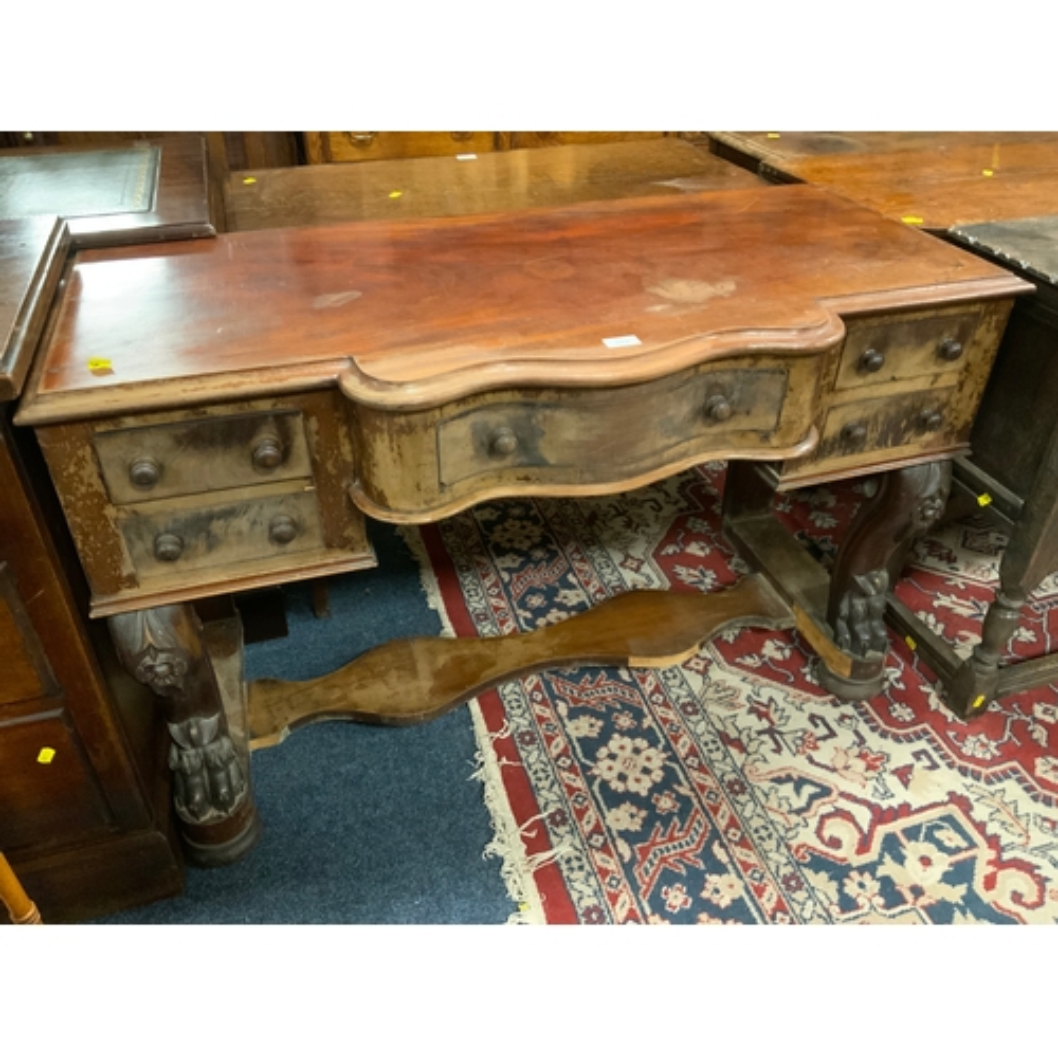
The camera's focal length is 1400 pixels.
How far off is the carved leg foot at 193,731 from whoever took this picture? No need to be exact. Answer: ~2.0 metres
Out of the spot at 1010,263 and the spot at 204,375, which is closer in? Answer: The spot at 204,375
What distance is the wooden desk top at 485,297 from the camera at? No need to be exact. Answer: ~1.9 metres
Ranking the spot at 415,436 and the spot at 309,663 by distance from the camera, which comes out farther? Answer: The spot at 309,663
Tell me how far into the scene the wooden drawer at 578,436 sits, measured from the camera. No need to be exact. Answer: ~1.8 metres
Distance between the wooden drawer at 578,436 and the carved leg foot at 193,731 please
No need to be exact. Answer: ~0.7 metres
